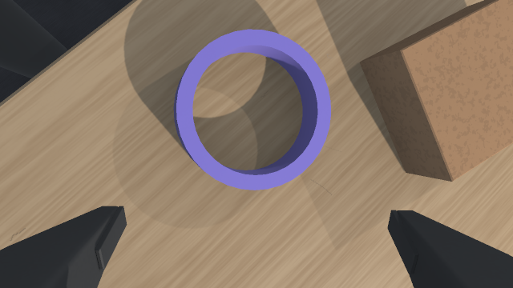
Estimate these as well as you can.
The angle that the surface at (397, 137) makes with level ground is 90 deg.
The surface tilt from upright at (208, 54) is 90 deg.
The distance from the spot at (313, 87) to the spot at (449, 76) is 3.2 in.
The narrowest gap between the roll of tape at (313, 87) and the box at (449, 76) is 1.6 in.
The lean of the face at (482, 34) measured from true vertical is 90 deg.
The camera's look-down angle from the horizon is 74 deg.
